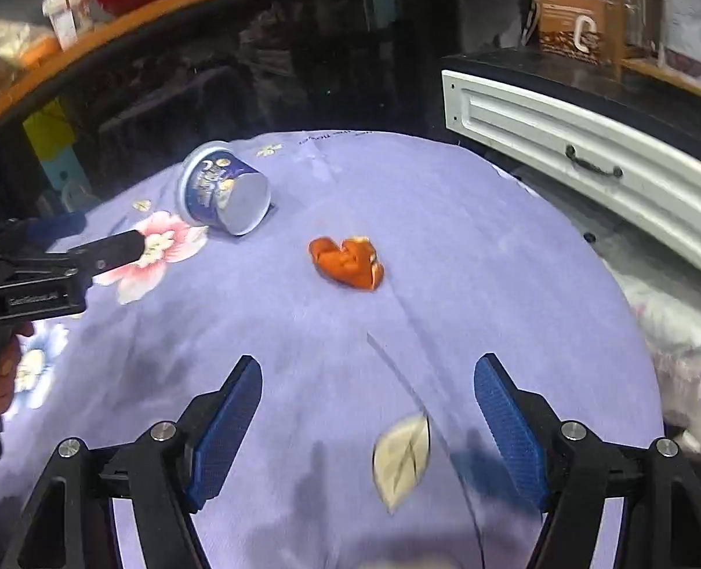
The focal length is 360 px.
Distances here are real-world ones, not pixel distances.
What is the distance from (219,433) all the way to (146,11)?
2.044 feet

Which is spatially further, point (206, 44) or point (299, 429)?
point (206, 44)

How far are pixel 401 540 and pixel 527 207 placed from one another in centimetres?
27.1

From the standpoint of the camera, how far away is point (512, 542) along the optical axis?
0.12 m

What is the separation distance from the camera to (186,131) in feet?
3.79

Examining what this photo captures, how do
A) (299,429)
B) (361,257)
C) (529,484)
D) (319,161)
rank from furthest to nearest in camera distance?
(319,161) → (361,257) → (299,429) → (529,484)

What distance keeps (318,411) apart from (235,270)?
15.6 centimetres

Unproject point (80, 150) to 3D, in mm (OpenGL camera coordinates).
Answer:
(-895, 419, -856)

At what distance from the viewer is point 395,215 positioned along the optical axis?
0.30 m

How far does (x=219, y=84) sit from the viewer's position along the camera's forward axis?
4.217 feet

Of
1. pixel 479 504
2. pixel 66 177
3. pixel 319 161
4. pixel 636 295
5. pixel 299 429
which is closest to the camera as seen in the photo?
pixel 479 504

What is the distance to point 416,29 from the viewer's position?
1050mm

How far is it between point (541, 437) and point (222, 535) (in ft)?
0.55

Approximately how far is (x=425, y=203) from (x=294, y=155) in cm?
21.5

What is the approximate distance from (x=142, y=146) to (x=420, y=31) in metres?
1.08

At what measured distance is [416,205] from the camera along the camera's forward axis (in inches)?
12.16

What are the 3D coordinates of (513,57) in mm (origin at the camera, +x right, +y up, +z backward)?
(346, 484, -591)

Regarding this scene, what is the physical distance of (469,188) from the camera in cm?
31.2

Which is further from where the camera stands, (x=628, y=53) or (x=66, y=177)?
(x=66, y=177)

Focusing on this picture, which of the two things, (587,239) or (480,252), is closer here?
(480,252)

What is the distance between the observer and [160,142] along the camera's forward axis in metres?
1.08

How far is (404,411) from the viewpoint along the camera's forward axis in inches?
7.26

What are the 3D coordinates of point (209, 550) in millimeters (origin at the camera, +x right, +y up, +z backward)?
(-78, -145, -141)
